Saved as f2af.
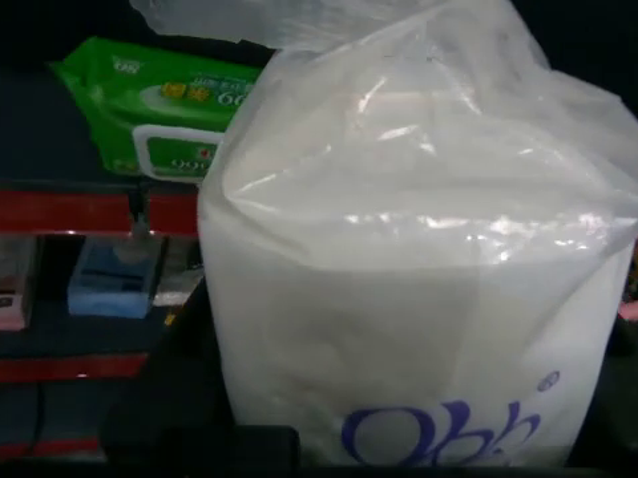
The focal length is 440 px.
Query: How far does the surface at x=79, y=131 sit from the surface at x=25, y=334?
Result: About 456 mm
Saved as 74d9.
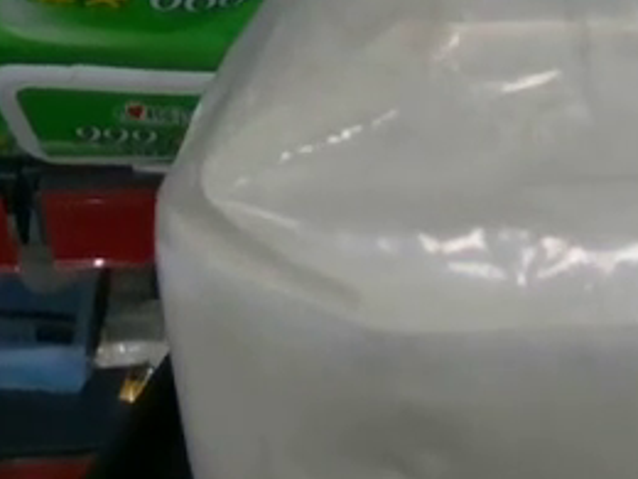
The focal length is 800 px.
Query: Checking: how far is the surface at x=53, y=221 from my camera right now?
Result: About 382 mm
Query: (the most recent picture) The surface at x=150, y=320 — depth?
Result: About 765 mm
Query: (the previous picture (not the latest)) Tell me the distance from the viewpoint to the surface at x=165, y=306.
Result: About 753 mm
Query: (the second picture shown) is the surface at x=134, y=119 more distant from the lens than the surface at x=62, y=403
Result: No
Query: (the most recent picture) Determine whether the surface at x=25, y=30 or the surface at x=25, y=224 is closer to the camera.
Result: The surface at x=25, y=30
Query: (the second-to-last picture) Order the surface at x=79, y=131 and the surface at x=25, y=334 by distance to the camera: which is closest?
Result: The surface at x=79, y=131
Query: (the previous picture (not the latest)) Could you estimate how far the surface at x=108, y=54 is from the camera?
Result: About 327 mm
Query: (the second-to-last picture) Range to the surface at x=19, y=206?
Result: About 382 mm
